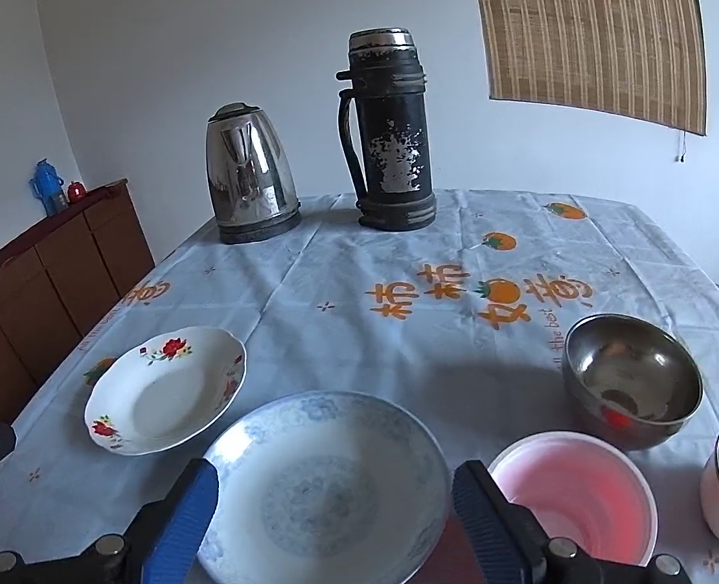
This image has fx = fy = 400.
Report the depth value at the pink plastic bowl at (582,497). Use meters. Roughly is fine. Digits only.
0.22

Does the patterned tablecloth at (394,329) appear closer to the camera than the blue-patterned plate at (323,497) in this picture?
nope

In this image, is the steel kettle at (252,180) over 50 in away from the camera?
nope

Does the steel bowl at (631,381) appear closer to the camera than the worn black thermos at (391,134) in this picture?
yep

